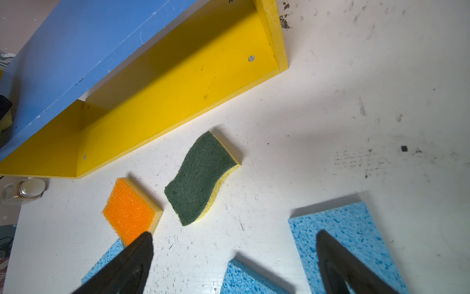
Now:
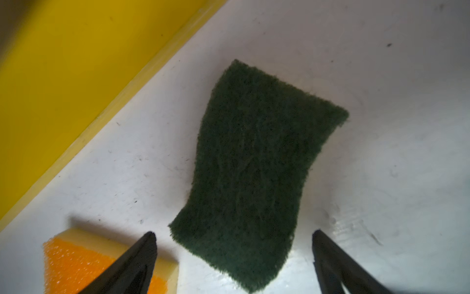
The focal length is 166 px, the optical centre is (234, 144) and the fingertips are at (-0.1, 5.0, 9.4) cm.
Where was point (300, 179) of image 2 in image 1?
[212, 182]
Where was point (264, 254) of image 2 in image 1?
[192, 209]
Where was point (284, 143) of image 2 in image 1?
[211, 167]
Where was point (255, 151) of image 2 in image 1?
[202, 166]
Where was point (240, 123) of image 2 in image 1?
[201, 155]
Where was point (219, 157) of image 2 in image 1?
[190, 164]
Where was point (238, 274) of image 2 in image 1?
[181, 215]
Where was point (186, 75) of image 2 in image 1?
[195, 128]
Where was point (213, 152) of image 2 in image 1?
[189, 162]
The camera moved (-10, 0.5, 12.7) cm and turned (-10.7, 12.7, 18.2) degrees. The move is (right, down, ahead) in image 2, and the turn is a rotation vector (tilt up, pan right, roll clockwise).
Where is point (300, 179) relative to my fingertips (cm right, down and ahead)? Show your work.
In image 1: (212, 182)
Lens distortion: small
With the camera's turn undone = (212, 182) rotated by (10.7, -12.7, -18.2) degrees = (183, 163)
Parallax in x = 183 − 300 = -117 px
Pixels from centre = 183 − 234 = -51 px
Depth = (focal length × move right − pixels from centre × move ahead) / parallax = (166 × (-10) − (-51) × 12.7) / (-117) = (-1660 − (-647.7)) / (-117) = -1012.3 / (-117) = 8.7 cm
Right of the camera = (x − centre x) × depth / focal length = (300 − 234) × 8.7 / 166 = 3.5 cm
Down from the camera = (y − centre y) × depth / focal length = (179 − 144) × 8.7 / 166 = 1.8 cm
Offset = (right, down, depth) − fingertips = (3.5, 1.8, 8.7) − (-0.1, 5.0, 9.4) = (3.6, -3.2, -0.7) cm
Would the fingertips close on that exact spot? no
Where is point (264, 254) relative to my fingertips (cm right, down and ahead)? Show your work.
In image 1: (192, 209)
Lens distortion: small
With the camera's turn undone = (192, 209) rotated by (10.7, -12.7, -18.2) degrees = (173, 194)
Parallax in x = 173 − 264 = -91 px
Pixels from centre = 173 − 234 = -61 px
Depth = (focal length × move right − pixels from centre × move ahead) / parallax = (166 × (-10) − (-61) × 12.7) / (-91) = (-1660 − (-774.7)) / (-91) = -885.3 / (-91) = 9.7 cm
Right of the camera ≈ 1.8 cm
Down from the camera ≈ 6.0 cm
Offset = (right, down, depth) − fingertips = (1.8, 6.0, 9.7) − (-0.1, 5.0, 9.4) = (1.9, 1.0, 0.3) cm
Would the fingertips close on that exact spot? maybe
